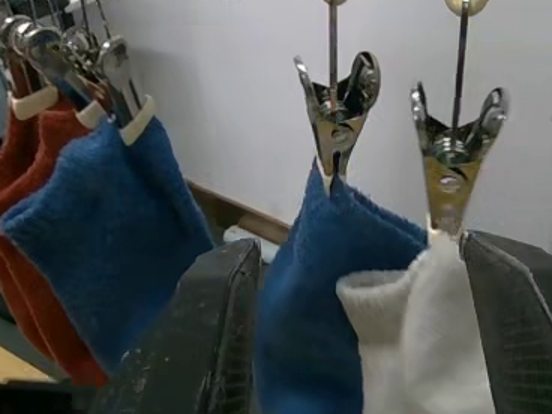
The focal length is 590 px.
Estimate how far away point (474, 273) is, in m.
0.104
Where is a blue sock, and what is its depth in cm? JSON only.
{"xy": [113, 230], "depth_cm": 28.1}
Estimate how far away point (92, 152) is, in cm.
26.4
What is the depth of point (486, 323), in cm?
9.5
